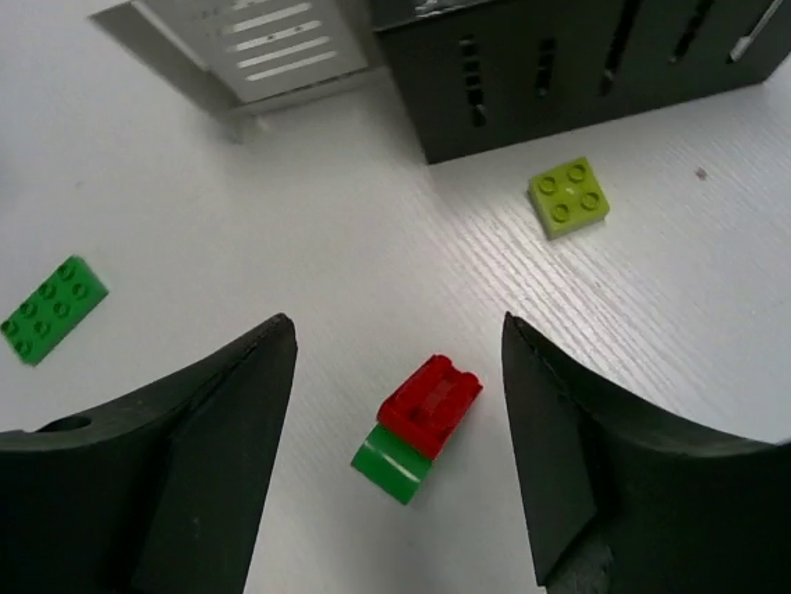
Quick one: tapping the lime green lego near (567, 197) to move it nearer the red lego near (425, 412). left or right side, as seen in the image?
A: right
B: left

A

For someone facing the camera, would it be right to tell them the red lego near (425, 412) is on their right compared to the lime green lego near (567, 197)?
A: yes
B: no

A

